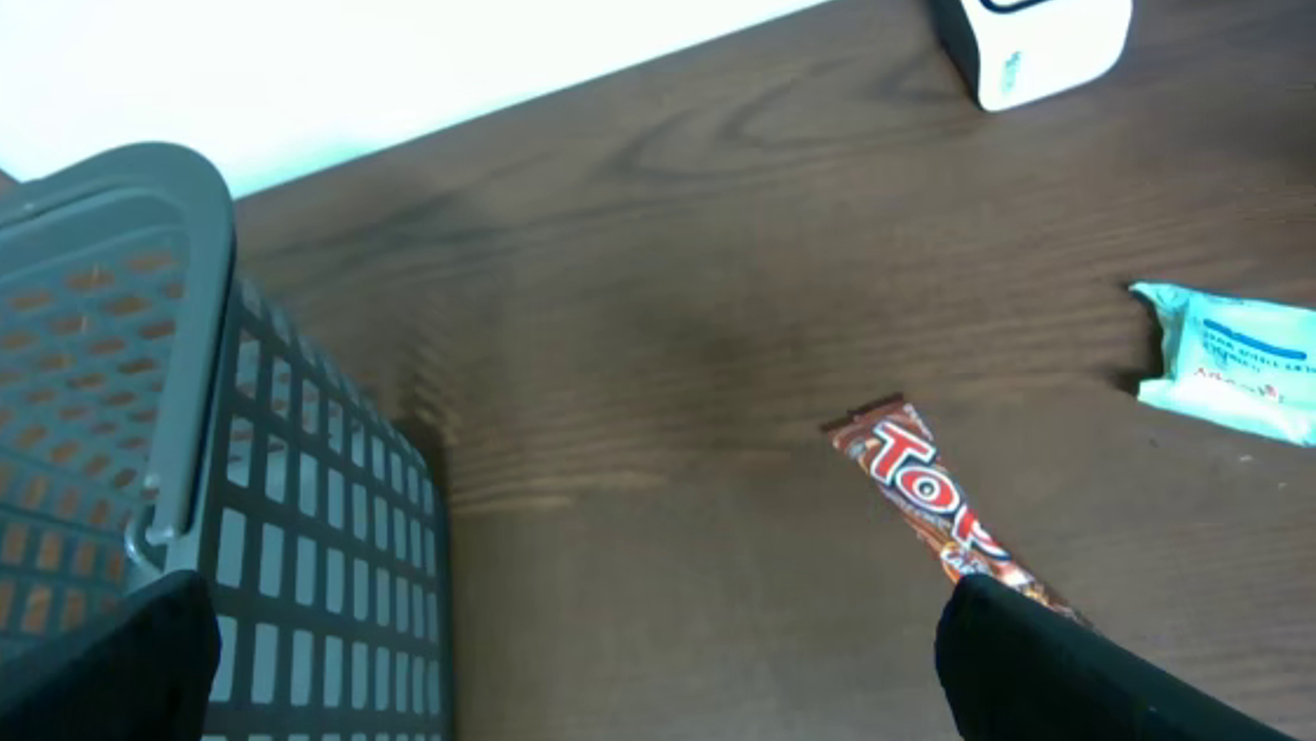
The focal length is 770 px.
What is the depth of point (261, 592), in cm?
27.4
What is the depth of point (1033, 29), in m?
0.465
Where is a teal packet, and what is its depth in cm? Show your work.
Pixel: (1239, 343)
Opposite edges: (1213, 421), (1235, 299)
Size in pixels = √((1235 - 1213)² + (421 - 299)²) = 124 px
True size ≈ 6.5 cm
Distance from the camera = focal length × true size / size in pixels = 770 × 6.5 / 124 = 40.4 cm
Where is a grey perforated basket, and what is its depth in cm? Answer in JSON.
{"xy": [92, 430], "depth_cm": 47.2}
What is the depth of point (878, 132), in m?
0.538
